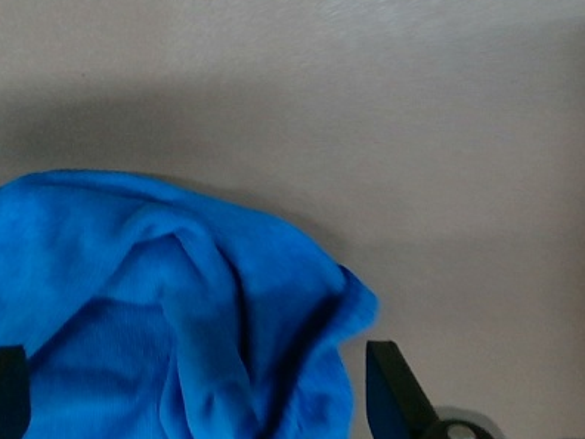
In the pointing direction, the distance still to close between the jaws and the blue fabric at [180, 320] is 1.9 cm.
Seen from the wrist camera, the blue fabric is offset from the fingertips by 0.6 cm left.
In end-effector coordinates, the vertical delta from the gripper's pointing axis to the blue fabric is 0.2 cm up.
